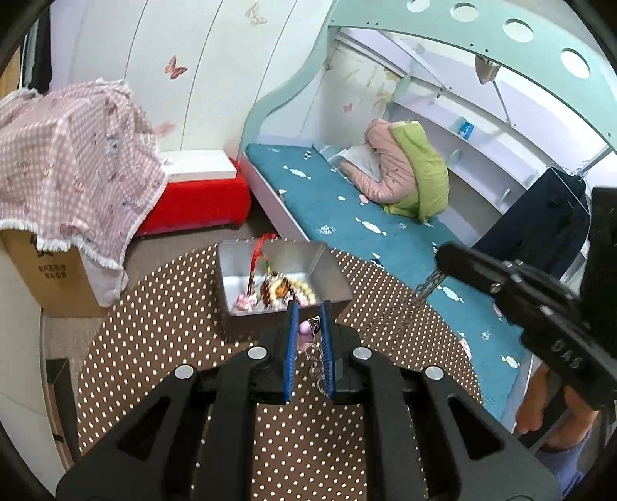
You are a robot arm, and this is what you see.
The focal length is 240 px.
deeper object, the point at (205, 204) vs the point at (117, 144): The point at (205, 204)
farther from viewpoint the point at (159, 306) vs the point at (181, 140): The point at (181, 140)
viewer distance to the point at (311, 168): 138.2 cm
the point at (223, 120) depth estimate: 117.9 cm
distance camera to the point at (374, 167): 133.3 cm
